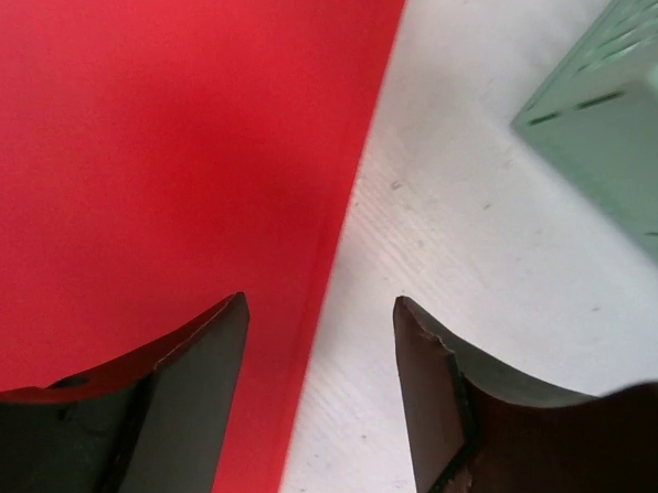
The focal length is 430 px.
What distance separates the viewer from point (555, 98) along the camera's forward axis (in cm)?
18.2

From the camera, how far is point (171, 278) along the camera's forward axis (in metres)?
0.202

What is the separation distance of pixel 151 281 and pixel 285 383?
0.081 m

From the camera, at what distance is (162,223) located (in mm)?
199

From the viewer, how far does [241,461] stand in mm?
215

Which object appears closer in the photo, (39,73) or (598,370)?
(39,73)

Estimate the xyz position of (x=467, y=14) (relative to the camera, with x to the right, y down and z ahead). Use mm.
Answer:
(66, -110, 205)

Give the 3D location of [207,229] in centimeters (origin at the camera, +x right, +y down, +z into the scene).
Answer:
(-5.6, -0.8, 20.1)

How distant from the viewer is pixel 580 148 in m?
0.182

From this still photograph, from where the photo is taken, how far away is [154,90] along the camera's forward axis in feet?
0.634

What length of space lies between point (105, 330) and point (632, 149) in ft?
0.765

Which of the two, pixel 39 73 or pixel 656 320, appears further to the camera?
pixel 656 320

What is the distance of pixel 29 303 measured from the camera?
196 millimetres

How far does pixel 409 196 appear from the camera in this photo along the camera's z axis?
8.38 inches

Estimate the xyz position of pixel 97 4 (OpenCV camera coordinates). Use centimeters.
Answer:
(-10.0, -10.4, 18.9)

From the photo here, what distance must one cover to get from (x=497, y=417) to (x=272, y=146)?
0.168m

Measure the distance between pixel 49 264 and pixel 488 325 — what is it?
0.213 meters

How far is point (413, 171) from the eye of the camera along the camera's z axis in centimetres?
21.2

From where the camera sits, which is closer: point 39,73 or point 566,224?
point 39,73

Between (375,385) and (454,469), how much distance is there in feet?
0.497

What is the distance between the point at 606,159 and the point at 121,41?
0.694ft
